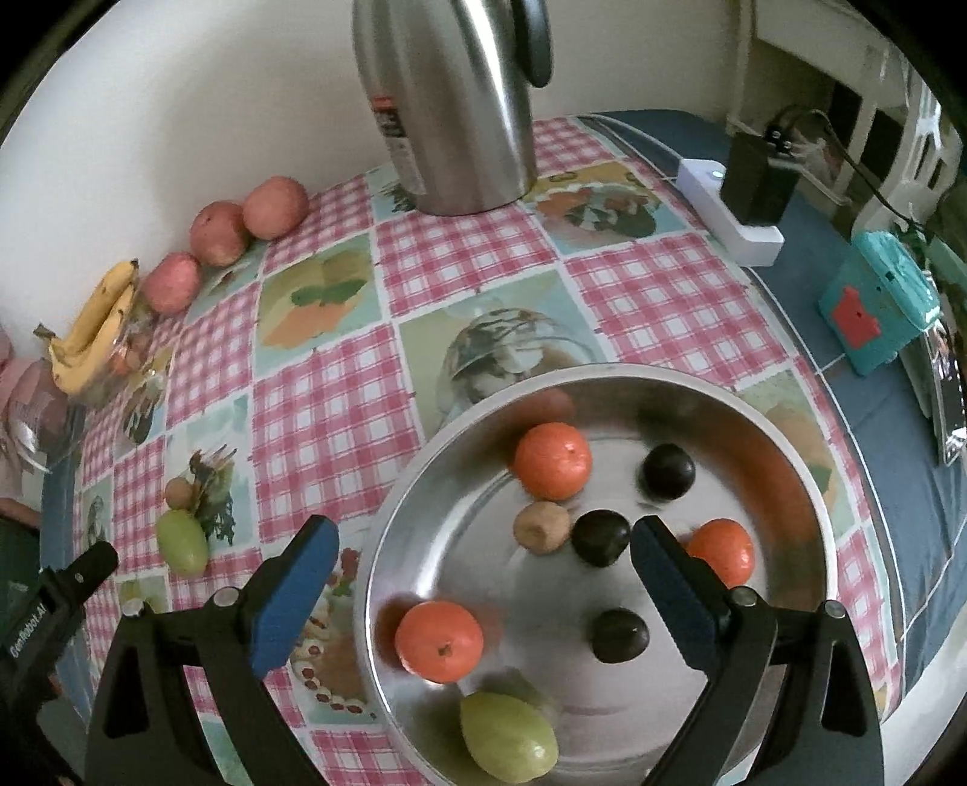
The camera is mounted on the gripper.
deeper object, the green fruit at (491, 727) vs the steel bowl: steel bowl
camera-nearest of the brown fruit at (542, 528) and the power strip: brown fruit
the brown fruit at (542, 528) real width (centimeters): 2.5
